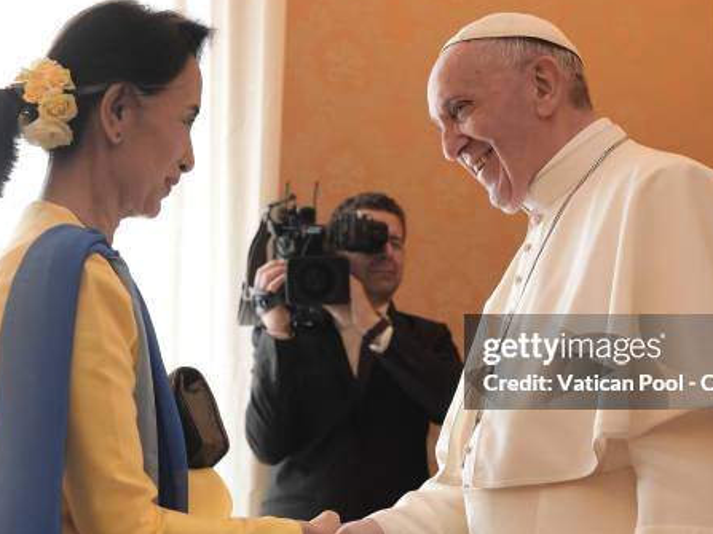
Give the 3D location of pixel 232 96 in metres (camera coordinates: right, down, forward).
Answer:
(-0.40, -0.55, 3.79)

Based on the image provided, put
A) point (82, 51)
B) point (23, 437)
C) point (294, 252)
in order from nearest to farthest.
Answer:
point (23, 437) → point (82, 51) → point (294, 252)

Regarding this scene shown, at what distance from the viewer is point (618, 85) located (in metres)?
4.75

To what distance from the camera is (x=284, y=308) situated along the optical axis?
10.7 ft

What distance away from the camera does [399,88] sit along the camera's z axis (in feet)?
13.9

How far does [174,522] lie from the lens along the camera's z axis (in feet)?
5.65

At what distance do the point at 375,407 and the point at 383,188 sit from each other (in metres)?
1.11

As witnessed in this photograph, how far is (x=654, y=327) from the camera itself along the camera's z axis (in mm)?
1858

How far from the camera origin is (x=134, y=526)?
65.2 inches

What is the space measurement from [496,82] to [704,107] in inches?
116

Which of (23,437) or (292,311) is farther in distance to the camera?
(292,311)

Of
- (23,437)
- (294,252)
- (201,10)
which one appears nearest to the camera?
(23,437)

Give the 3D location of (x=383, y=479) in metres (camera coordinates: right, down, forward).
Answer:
(0.07, 0.58, 3.24)

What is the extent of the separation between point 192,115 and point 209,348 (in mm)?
1748

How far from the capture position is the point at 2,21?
3522 mm

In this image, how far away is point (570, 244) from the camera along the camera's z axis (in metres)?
2.10

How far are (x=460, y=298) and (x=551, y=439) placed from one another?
242 cm

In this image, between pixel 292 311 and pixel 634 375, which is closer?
pixel 634 375

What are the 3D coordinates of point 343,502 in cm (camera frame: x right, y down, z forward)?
(-3, 64, 318)

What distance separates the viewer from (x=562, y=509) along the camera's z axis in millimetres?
1875

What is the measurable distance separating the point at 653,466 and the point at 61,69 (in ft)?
3.65

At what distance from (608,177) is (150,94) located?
81cm

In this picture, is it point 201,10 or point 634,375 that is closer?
point 634,375
